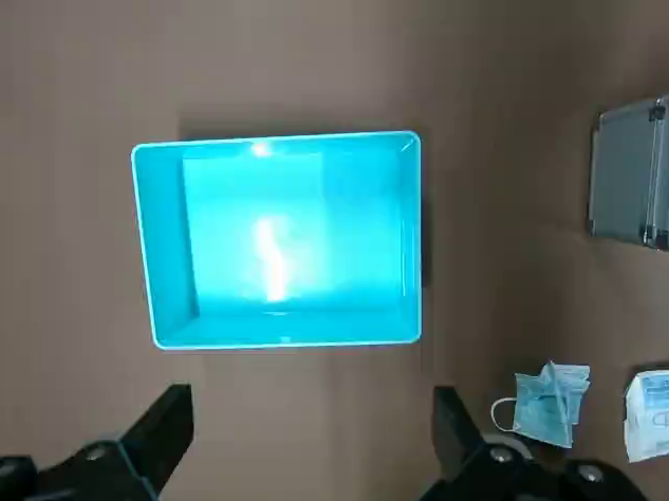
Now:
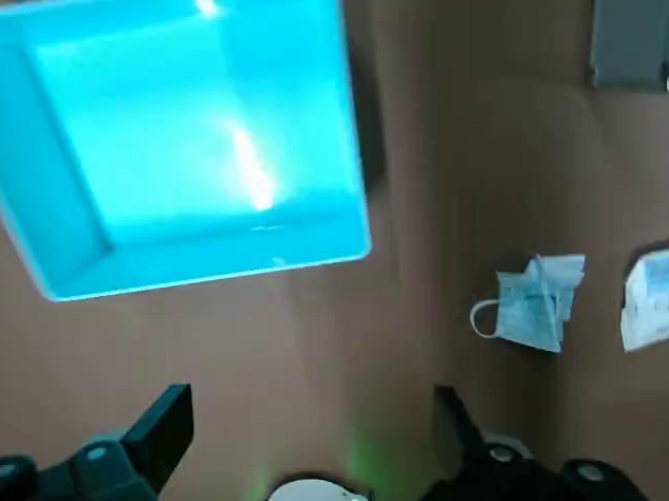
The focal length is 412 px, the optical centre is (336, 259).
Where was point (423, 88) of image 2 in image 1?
[464, 221]
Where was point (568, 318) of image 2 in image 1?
[576, 422]
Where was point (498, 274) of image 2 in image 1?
[516, 375]
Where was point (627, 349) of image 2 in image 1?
[631, 459]
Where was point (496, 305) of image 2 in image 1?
[513, 403]
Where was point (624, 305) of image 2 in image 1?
[625, 418]
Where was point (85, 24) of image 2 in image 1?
[228, 151]
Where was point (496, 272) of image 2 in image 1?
[514, 374]
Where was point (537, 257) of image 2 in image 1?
[550, 362]
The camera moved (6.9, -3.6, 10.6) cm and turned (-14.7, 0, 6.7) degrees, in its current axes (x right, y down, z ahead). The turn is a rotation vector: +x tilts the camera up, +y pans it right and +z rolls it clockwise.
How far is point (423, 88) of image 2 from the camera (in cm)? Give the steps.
Match in image 1: (464, 221)
Lens distortion: small
Without the rotation = (464, 221) rotated by (14.7, 0, -6.7) degrees = (460, 93)
Parallax in x = 460 - 423 = 37 px
Pixels from centre = 460 - 336 = 124 px
Depth = (focal length * move right - pixels from centre * move ahead) / parallax = (412 * 6.9 - 124 * 10.6) / 37 = (2842.8 - 1314.4) / 37 = 1528.4 / 37 = 41.3 cm
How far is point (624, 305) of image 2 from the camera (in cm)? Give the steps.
Match in image 1: (625, 418)
Lens distortion: small
Without the rotation = (625, 418) rotated by (14.7, 0, -6.7) degrees = (620, 273)
Parallax in y = 273 - 305 = -32 px
Pixels from centre = 273 - 259 = 14 px
Depth = (focal length * move down - pixels from centre * move ahead) / parallax = (412 * (-3.6) - 14 * 10.6) / (-32) = (-1483.2 - 148.4) / (-32) = -1631.6 / (-32) = 51.0 cm
